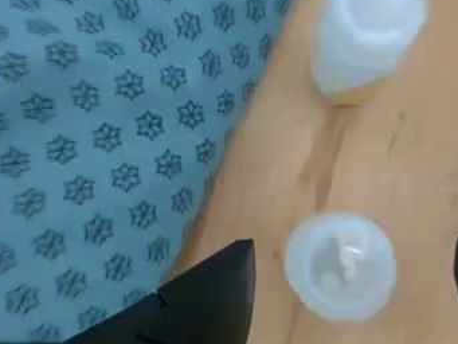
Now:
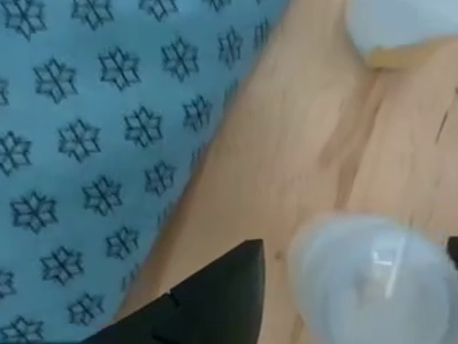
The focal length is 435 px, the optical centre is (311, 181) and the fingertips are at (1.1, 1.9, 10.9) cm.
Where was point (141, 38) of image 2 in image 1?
[162, 103]
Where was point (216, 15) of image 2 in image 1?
[214, 81]
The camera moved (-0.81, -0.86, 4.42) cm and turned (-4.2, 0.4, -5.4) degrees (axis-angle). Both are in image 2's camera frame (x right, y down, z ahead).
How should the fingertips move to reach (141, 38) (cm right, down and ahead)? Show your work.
Same point in image 1: (162, 103)
Lens distortion: small
Corrected for the turn = (162, 103) rotated by (4.2, -0.4, 5.4) degrees = (166, 55)
Disparity in x = 166 - 141 = 25 px
Pixels from centre = 166 - 311 = -145 px
Depth = (focal length * move right - pixels from centre * move ahead) / disparity = (435 * (-0.81) - (-145) * 4.42) / 25 = (-352.35 - (-640.9)) / 25 = 288.55 / 25 = 11.5 cm
Right of the camera = (x - centre x) * depth / focal length = (141 - 311) * 11.5 / 435 = -4.5 cm
Down from the camera = (y - centre y) * depth / focal length = (38 - 181) * 11.5 / 435 = -3.8 cm
Offset = (right, down, depth) - fingertips = (-4.5, -3.8, 11.5) - (1.1, 1.9, 10.9) = (-5.6, -5.7, 0.6) cm
Is that point where the fingertips would close? no
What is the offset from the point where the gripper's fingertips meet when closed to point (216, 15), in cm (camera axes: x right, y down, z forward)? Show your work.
Same point in image 1: (214, 81)
Lens distortion: small
Corrected for the turn = (214, 81) rotated by (4.2, -0.4, 5.4) degrees = (220, 38)
Disparity in y = 38 - 15 = 23 px
Pixels from centre = 38 - 181 = -143 px
Depth = (focal length * move down - pixels from centre * move ahead) / disparity = (435 * (-0.86) - (-143) * 4.42) / 23 = (-374.1 - (-632.06)) / 23 = 257.96 / 23 = 11.2 cm
Right of the camera = (x - centre x) * depth / focal length = (216 - 311) * 11.2 / 435 = -2.4 cm
Down from the camera = (y - centre y) * depth / focal length = (15 - 181) * 11.2 / 435 = -4.3 cm
Offset = (right, down, depth) - fingertips = (-2.4, -4.3, 11.2) - (1.1, 1.9, 10.9) = (-3.5, -6.2, 0.3) cm
Is that point where the fingertips would close? no
